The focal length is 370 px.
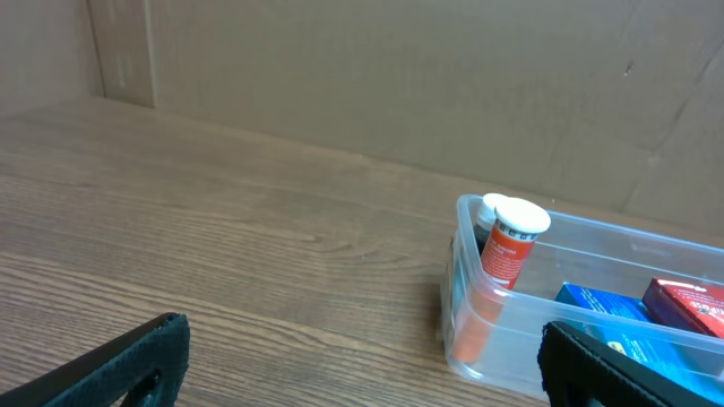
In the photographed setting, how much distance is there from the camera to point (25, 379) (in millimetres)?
224

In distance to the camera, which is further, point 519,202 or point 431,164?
point 431,164

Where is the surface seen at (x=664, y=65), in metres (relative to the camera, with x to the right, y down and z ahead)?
(0.419, -0.195, 0.506)

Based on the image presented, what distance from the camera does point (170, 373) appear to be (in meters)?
0.087

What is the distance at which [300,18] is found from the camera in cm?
53.5

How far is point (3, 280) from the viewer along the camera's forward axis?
0.927 feet

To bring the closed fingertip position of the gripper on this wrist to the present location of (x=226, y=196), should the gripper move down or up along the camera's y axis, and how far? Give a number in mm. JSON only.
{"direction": "up", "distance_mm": 44}

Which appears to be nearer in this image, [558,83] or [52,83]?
[558,83]

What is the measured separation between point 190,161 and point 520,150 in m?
0.496

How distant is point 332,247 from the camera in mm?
392

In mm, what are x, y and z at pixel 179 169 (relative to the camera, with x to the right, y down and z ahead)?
(-241, -47, 476)

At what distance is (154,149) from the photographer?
510 millimetres

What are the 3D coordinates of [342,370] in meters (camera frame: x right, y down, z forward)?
(-0.016, 0.122, 0.270)

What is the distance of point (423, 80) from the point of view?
555 millimetres

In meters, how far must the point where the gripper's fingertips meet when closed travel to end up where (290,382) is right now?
0.189

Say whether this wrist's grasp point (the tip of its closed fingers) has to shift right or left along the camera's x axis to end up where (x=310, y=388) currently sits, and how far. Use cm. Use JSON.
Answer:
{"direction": "left", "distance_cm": 3.6}

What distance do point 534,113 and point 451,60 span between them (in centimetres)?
15.1

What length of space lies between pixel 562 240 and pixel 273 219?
299mm

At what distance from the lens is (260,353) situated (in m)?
0.269

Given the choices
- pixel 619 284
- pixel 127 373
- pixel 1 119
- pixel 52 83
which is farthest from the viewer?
pixel 52 83

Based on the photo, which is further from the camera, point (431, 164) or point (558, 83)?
point (431, 164)

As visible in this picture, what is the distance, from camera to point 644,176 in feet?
1.906

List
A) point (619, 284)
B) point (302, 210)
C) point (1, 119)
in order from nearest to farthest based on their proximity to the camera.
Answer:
point (619, 284) < point (302, 210) < point (1, 119)

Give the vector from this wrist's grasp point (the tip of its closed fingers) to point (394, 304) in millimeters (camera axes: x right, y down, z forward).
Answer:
(28, 58, 241)

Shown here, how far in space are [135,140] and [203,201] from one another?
7.70 inches

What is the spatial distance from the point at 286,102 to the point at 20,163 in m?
0.345

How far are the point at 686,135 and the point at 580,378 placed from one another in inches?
25.78
